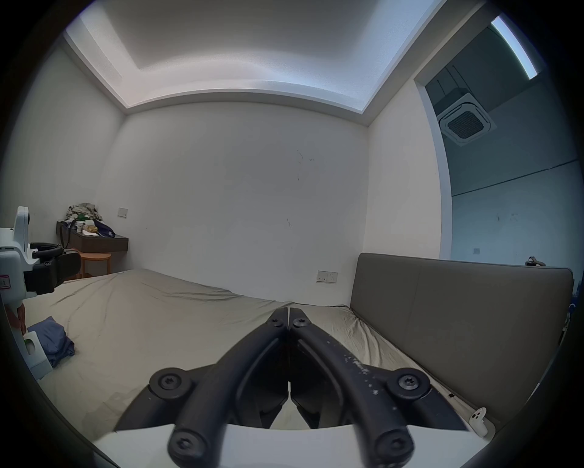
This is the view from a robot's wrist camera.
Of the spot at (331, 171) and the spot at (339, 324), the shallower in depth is the spot at (339, 324).
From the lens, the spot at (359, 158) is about 1.5 metres away.
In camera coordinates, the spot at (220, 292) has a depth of 1.2 metres.
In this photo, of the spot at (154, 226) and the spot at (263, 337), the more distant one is the spot at (154, 226).
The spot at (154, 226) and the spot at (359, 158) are 2.1 metres apart.
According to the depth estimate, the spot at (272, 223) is 1.4 metres from the camera.
